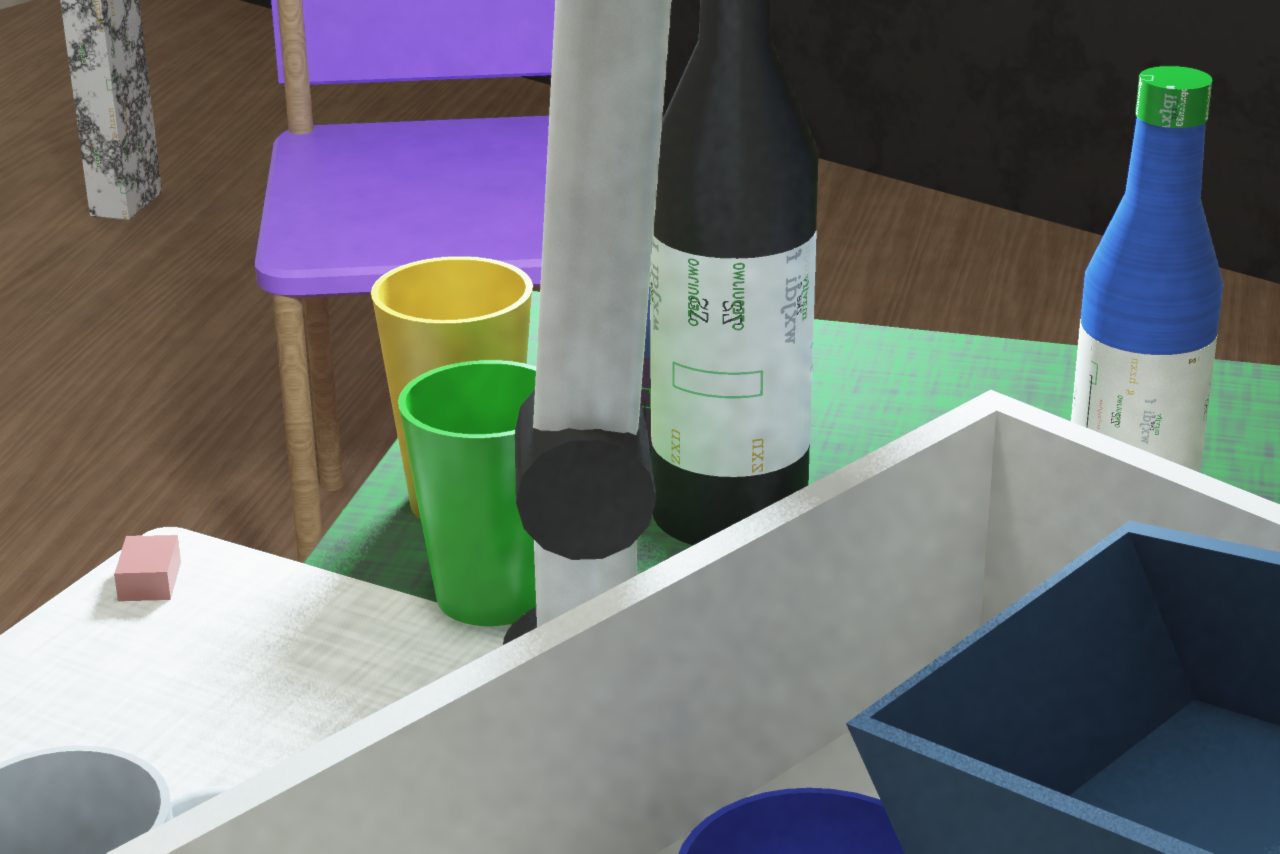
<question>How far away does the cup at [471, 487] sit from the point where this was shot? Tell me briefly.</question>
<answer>Along the camera's viewing axis, the cup at [471, 487] is 93.2 cm out.</answer>
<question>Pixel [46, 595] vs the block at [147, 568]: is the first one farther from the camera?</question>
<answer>yes</answer>
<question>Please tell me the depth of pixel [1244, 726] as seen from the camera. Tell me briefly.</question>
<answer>From the viewpoint of this photo, pixel [1244, 726] is 75.0 cm away.</answer>
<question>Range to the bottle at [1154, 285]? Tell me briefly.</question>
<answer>The bottle at [1154, 285] appears at a camera distance of 94.0 cm.</answer>
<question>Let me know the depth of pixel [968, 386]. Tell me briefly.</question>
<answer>The estimated depth of pixel [968, 386] from the camera is 118.1 cm.</answer>
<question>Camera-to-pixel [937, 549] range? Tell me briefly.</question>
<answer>The z-distance from the camera to pixel [937, 549] is 90.0 cm.</answer>
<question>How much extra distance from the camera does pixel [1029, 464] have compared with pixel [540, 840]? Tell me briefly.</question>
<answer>The range offset of pixel [1029, 464] beyond pixel [540, 840] is 11.7 cm.</answer>
